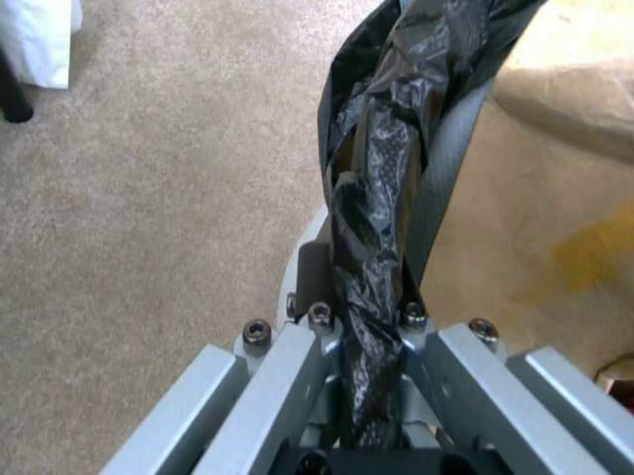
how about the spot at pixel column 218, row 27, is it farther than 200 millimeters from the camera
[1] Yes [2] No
1

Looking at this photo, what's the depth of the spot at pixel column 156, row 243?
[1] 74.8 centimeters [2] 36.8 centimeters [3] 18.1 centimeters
2

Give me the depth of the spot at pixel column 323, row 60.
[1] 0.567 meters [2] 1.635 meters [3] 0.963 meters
1

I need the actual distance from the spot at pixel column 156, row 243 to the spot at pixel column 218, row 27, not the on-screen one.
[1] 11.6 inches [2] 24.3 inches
1

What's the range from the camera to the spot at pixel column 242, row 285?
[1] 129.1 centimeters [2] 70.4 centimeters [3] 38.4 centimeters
3

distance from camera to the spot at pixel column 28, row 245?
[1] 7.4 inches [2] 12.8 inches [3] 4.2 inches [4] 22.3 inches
2

